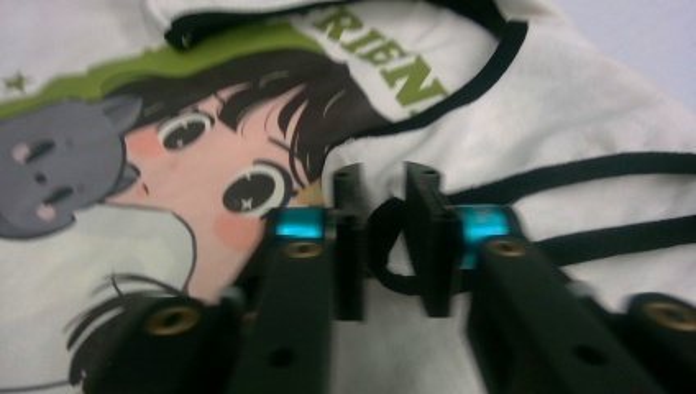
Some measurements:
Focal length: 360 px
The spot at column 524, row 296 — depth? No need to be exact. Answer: It's about 0.06 meters away.
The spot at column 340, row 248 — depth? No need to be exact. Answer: It's about 0.08 meters away.
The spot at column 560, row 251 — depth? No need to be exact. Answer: It's about 0.11 meters away.
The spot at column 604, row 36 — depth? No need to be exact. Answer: It's about 0.19 meters away.
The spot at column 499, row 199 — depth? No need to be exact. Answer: It's about 0.12 meters away.
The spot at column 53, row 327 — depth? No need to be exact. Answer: It's about 0.10 meters away.
